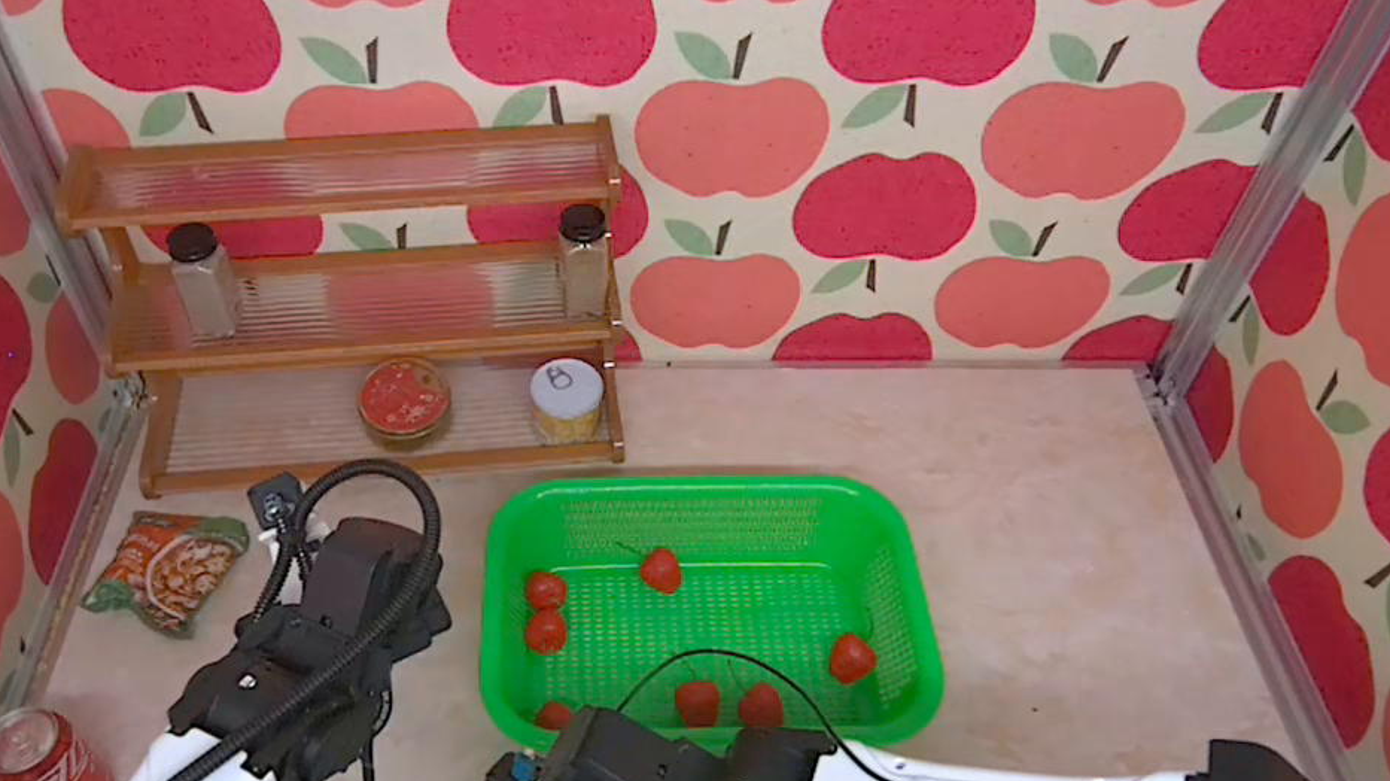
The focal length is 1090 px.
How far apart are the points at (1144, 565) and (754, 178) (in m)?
0.544
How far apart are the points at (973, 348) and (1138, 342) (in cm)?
18.1
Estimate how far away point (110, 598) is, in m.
1.014
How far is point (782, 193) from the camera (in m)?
1.107
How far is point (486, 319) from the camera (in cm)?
120.5
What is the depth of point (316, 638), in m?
0.602
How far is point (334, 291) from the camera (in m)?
1.189
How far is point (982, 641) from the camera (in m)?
1.012
